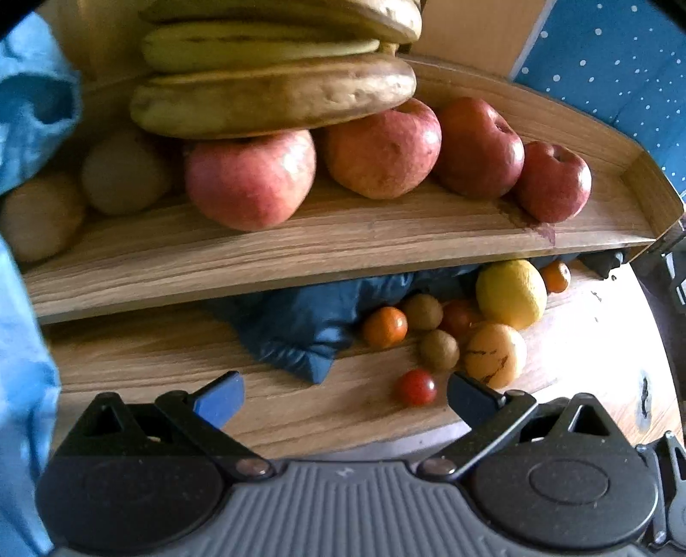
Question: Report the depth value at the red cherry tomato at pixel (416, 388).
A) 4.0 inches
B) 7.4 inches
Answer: B) 7.4 inches

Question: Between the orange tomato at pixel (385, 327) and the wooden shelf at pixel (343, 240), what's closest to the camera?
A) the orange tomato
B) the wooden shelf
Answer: B) the wooden shelf

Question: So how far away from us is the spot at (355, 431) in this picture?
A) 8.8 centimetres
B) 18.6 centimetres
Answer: B) 18.6 centimetres

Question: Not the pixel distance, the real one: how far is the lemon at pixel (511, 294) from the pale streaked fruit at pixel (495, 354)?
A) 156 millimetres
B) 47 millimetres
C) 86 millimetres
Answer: B) 47 millimetres

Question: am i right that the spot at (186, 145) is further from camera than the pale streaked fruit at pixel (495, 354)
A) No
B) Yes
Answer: A) No

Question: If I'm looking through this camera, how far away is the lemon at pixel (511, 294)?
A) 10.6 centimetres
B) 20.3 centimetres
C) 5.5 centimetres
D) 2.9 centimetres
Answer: B) 20.3 centimetres

